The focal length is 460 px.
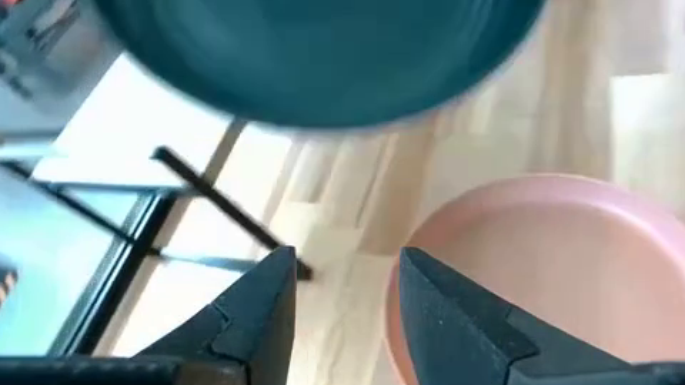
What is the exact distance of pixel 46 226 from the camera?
224.2cm

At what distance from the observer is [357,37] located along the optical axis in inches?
8.60

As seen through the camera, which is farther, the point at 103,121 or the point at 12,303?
the point at 12,303

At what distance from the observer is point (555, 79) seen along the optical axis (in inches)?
15.87

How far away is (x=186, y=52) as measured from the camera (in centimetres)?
21.8

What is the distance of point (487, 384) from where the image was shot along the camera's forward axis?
6.7cm

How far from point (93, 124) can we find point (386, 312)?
0.278m

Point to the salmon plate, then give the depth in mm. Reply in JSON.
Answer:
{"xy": [580, 270], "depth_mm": 304}

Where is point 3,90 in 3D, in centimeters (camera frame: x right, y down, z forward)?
(-286.6, -86.4, 368.3)

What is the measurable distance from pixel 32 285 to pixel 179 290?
204.4 cm

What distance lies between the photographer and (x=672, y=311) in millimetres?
272

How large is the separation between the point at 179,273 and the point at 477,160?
0.293 metres

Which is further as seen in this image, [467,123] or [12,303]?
[12,303]

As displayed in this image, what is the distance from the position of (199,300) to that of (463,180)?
0.252 m

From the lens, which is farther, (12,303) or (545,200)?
(12,303)

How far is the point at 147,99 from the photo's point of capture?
0.354m

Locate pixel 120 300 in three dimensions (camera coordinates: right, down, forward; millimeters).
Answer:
(-222, 108, 447)

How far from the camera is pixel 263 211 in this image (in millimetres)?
445
